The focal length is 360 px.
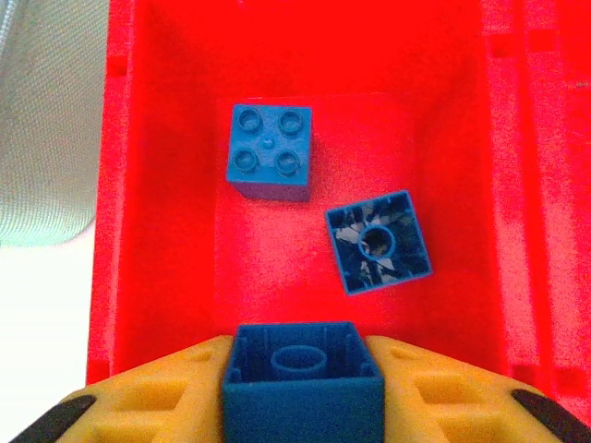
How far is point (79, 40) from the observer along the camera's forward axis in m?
0.142

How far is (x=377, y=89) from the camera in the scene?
0.171m

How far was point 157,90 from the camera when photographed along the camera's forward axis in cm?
12.3

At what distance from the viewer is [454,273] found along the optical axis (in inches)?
4.84

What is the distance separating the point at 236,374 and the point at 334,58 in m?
0.124

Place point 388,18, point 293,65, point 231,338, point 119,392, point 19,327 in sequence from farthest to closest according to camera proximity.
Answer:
point 19,327 → point 293,65 → point 388,18 → point 231,338 → point 119,392

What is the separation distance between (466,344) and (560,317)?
1.19 inches

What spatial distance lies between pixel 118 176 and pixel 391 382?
0.090 metres

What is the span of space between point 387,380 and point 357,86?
13.7cm

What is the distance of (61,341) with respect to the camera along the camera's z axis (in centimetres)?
18.2

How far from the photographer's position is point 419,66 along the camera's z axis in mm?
147

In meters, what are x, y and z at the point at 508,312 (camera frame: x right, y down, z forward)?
(0.054, 0.023, 0.092)

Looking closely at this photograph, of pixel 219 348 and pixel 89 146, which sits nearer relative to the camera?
pixel 219 348

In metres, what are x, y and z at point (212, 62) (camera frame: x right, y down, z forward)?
(-0.034, -0.065, 0.148)

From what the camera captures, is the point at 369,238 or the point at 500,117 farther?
the point at 369,238

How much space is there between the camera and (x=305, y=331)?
95mm

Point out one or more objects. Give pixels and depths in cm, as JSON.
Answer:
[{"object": "blue lego", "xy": [303, 388], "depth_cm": 6.9}]

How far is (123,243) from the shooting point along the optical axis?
0.104 meters
